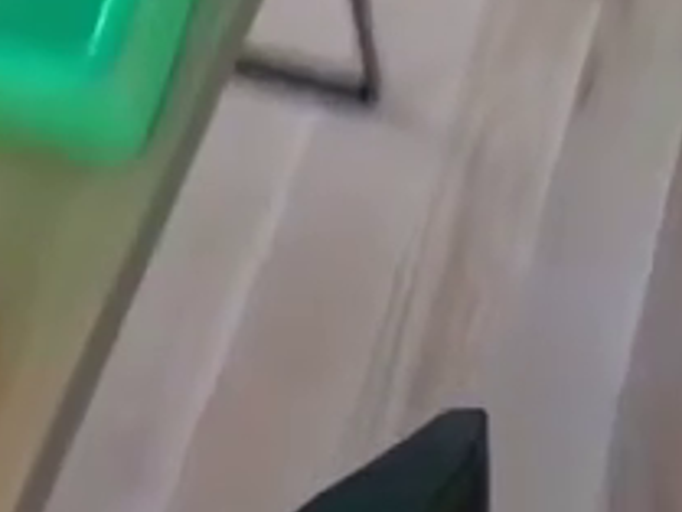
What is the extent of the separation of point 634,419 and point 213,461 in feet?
0.46

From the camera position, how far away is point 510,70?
0.41 metres

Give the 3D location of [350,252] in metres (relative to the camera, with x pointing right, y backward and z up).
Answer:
(0.005, -0.388, 0.001)

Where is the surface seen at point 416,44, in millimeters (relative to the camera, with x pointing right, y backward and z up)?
(30, -418, 82)

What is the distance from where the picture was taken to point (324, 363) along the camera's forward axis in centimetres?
37.4

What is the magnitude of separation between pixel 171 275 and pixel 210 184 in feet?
0.12

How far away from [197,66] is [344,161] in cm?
15.5

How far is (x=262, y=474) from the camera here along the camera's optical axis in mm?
363

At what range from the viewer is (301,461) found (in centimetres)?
36.2

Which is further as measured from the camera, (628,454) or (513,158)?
(513,158)

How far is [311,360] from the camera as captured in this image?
14.77 inches

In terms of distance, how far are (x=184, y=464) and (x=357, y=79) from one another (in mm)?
155

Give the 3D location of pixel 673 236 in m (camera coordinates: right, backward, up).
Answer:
(0.121, -0.375, 0.007)

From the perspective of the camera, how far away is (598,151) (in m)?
0.39

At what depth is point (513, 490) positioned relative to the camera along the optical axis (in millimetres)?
348

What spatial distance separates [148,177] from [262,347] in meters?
0.15

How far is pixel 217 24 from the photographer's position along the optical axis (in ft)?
0.84

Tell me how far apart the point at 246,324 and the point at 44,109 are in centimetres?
18.2

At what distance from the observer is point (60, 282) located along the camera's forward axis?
0.23 m
